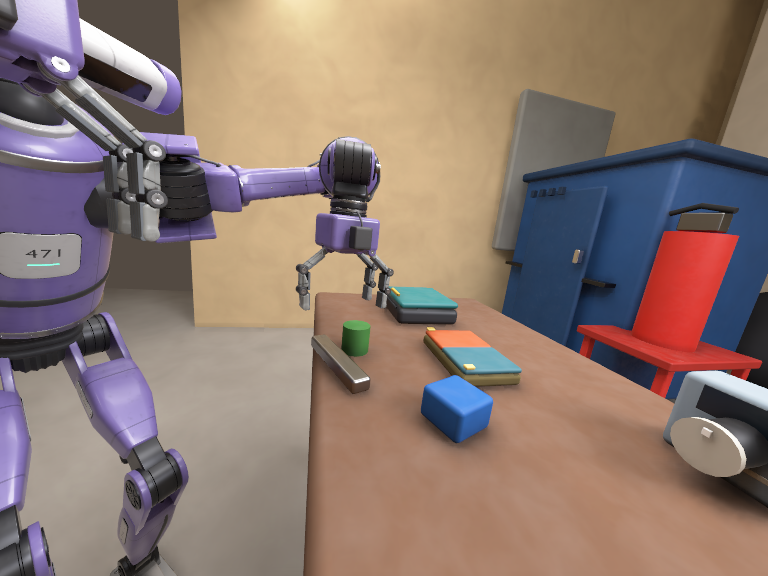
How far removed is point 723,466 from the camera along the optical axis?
312 millimetres

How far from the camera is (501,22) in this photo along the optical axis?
2483 mm

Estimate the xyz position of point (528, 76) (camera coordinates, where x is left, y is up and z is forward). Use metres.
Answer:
(-1.394, 2.040, 2.653)

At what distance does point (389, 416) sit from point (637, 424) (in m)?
0.41

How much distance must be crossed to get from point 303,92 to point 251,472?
264.1 centimetres

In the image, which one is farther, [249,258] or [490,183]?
[490,183]

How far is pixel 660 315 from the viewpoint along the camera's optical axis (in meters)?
1.55

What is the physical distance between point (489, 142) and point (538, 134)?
0.46m

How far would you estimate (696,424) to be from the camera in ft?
1.10

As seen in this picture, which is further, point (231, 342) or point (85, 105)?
point (231, 342)

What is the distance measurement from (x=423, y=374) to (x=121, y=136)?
517 mm

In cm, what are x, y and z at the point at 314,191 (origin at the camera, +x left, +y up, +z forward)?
(17.9, 24.8, 70.8)

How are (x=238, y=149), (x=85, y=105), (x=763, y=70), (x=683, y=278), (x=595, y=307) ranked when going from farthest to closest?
(x=763, y=70) > (x=238, y=149) > (x=595, y=307) > (x=683, y=278) > (x=85, y=105)

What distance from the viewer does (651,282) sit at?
63.59 inches

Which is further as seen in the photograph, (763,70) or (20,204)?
(763,70)

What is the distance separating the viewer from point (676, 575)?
0.807 ft

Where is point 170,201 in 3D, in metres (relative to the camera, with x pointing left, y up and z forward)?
(0.411, 0.167, 0.530)

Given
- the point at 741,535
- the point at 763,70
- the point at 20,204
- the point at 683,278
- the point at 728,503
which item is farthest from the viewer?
the point at 763,70

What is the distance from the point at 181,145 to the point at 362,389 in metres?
0.54

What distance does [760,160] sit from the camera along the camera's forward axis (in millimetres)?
1645

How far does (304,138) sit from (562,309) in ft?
8.34

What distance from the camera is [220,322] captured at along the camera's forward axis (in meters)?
2.56

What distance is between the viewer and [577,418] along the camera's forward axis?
45.4cm
